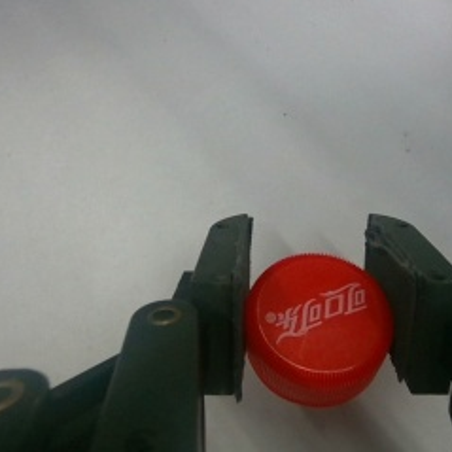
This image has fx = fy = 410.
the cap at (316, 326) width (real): 0.028m
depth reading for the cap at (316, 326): 0.079m
